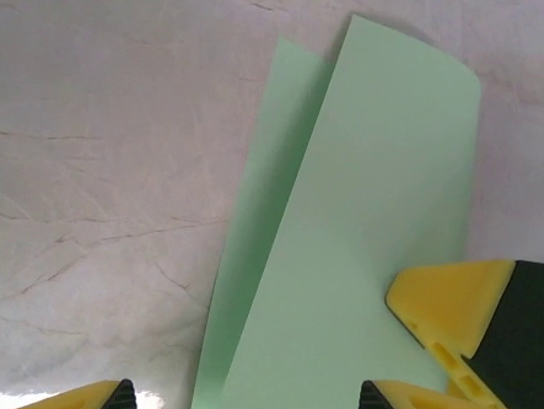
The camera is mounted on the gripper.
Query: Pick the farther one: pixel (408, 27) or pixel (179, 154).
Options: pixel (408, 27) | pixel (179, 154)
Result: pixel (408, 27)
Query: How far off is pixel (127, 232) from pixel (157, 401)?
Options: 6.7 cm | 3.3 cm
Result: 6.7 cm
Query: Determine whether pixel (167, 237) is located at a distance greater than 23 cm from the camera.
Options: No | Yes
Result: No
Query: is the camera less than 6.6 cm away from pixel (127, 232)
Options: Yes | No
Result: No
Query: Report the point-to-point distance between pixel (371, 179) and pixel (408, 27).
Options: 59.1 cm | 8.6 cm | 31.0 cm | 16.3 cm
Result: 8.6 cm
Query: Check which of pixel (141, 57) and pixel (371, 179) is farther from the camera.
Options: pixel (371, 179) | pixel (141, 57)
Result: pixel (371, 179)
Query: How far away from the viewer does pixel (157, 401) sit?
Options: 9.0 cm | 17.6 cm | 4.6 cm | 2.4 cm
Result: 17.6 cm
